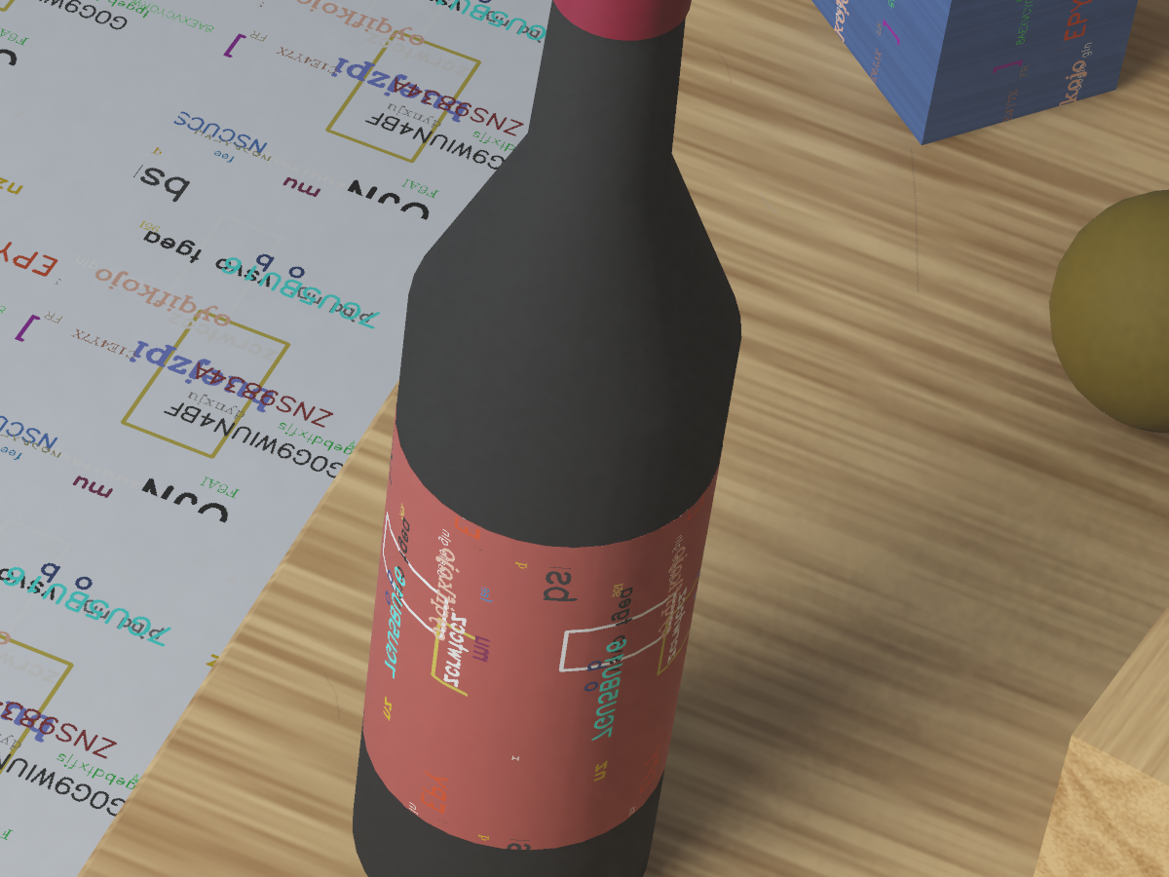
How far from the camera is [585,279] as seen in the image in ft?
3.540

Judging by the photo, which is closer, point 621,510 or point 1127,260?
point 621,510

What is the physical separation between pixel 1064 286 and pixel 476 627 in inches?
10.60

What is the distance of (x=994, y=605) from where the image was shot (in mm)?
1324

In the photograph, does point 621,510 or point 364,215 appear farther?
point 364,215

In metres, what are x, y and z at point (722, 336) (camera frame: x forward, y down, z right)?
(1.109, -0.023, 0.031)

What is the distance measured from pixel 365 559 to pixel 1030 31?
0.873ft

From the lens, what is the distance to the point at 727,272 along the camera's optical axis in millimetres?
1401

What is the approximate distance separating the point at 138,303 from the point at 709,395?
116.9cm

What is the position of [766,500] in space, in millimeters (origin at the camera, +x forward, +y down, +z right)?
(1342, 17, 49)

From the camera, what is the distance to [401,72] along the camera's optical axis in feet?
7.790

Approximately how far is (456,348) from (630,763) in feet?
0.465

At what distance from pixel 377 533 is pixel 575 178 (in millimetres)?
269

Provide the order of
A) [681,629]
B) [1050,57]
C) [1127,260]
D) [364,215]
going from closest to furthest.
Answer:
[681,629] → [1127,260] → [1050,57] → [364,215]

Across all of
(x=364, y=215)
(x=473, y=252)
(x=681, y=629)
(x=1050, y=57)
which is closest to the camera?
(x=473, y=252)

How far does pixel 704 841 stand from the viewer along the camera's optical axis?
1.259 metres

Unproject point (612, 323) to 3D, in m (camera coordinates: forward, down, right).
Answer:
(1.084, -0.025, 0.006)

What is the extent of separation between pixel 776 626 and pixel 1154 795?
5.37 inches

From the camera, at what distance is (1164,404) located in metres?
1.339

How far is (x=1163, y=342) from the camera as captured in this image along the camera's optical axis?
1.329 meters

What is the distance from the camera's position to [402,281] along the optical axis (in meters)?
2.278

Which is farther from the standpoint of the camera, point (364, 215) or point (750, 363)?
point (364, 215)

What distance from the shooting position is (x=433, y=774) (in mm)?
1189
